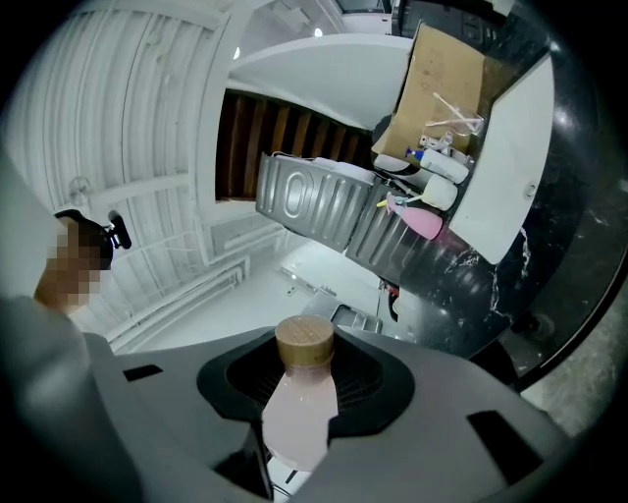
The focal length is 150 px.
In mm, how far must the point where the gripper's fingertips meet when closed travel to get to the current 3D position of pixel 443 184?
540

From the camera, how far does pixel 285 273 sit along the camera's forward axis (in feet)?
9.148

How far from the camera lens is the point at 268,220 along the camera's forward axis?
2511 mm

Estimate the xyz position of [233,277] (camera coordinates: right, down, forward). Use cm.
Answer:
(-126.7, 39.6, 219.6)

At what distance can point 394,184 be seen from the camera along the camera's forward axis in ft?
2.411

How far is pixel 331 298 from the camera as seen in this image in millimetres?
2330

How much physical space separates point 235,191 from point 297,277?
1.756 meters

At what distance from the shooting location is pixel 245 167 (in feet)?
5.240

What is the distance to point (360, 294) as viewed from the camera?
8.959 ft

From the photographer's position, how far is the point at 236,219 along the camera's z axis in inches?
72.90

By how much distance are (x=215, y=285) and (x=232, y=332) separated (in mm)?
749

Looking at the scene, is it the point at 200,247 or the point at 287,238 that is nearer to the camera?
the point at 200,247

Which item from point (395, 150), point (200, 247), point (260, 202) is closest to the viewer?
point (395, 150)

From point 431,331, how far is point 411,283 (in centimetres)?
24.9

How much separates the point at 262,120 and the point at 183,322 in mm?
2760

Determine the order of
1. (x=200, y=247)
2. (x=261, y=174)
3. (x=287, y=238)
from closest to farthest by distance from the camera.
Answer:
(x=261, y=174), (x=200, y=247), (x=287, y=238)

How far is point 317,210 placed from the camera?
3.164 feet

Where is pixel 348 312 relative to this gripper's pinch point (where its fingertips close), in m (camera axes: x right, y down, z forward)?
(0.547, 0.842, 1.985)

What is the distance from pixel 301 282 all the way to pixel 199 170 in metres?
2.232

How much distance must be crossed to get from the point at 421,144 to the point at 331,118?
1.875 m

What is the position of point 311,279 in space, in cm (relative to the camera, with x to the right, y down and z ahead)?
(-1.8, 50.2, 275.4)

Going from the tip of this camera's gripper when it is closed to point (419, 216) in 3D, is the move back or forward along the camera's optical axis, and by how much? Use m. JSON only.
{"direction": "forward", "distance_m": 0.316}

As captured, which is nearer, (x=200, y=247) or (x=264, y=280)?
(x=200, y=247)

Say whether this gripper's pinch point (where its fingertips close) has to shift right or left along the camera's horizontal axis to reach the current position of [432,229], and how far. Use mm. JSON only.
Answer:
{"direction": "right", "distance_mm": 398}

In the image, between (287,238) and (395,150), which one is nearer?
(395,150)

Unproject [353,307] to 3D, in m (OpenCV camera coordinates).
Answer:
(0.643, 0.847, 2.202)

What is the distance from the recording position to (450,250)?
11.28 inches
